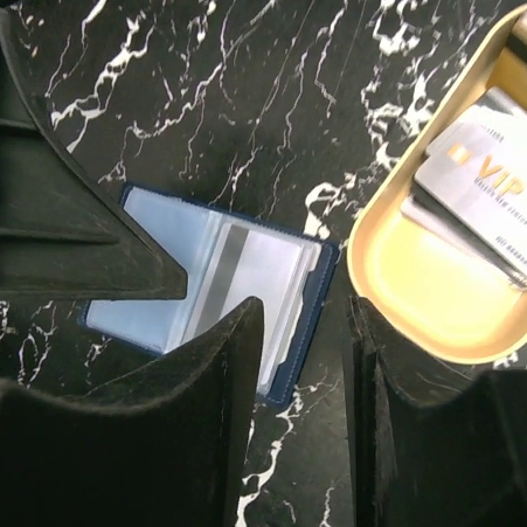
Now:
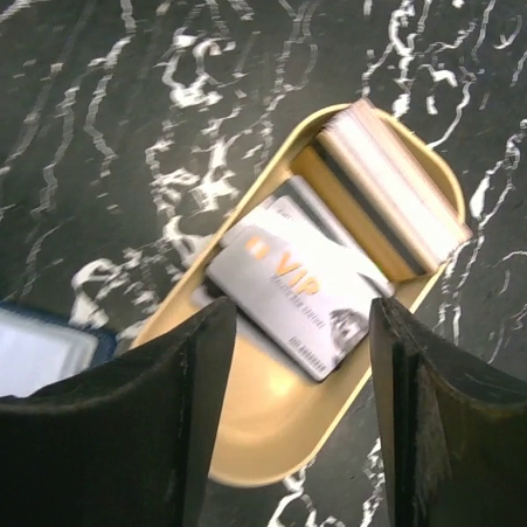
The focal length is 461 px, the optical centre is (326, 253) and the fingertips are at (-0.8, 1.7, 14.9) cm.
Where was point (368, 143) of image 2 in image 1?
out of view
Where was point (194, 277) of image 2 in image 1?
[401, 185]
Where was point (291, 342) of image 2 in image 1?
[497, 241]
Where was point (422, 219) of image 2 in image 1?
out of view
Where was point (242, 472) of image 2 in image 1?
[453, 354]
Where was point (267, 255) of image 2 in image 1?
[468, 160]
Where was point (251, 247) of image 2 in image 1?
[453, 153]
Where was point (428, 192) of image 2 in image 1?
out of view
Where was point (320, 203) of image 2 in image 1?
[518, 109]
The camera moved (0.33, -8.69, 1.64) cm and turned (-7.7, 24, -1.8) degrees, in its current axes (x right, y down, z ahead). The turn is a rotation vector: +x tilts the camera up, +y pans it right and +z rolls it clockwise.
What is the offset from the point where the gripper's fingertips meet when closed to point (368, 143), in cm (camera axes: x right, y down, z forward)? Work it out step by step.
Same point in image 1: out of view, so can't triangulate
Depth ~ 21.1 cm
Right of the camera = (x - centre x) * depth / focal length = (368 - 326) * 21.1 / 461 = 1.9 cm
Down from the camera = (y - centre y) * depth / focal length = (143 - 253) * 21.1 / 461 = -5.0 cm
From the fingertips = (right, down, depth) - fingertips = (1.9, -5.0, 21.1) - (-0.8, 1.7, 14.9) = (2.7, -6.7, 6.2) cm
Between the fingers? no
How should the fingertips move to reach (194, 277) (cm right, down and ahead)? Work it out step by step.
Same point in image 1: (401, 185)
Lens distortion: small
Without the rotation = (401, 185) rotated by (7.7, -24, 1.8) degrees = (207, 116)
Parallax in y = 116 - 277 = -161 px
Pixels from centre = 116 - 253 = -137 px
Depth = (focal length * move down - pixels from centre * move ahead) / parallax = (461 * (-8.69) - (-137) * 1.64) / (-161) = (-4006.09 - (-224.68)) / (-161) = -3781.41 / (-161) = 23.5 cm
Right of the camera = (x - centre x) * depth / focal length = (194 - 326) * 23.5 / 461 = -6.7 cm
Down from the camera = (y - centre y) * depth / focal length = (277 - 253) * 23.5 / 461 = 1.2 cm
From the fingertips = (right, down, depth) - fingertips = (-6.7, 1.2, 23.5) - (-0.8, 1.7, 14.9) = (-5.9, -0.5, 8.6) cm
Between the fingers? no
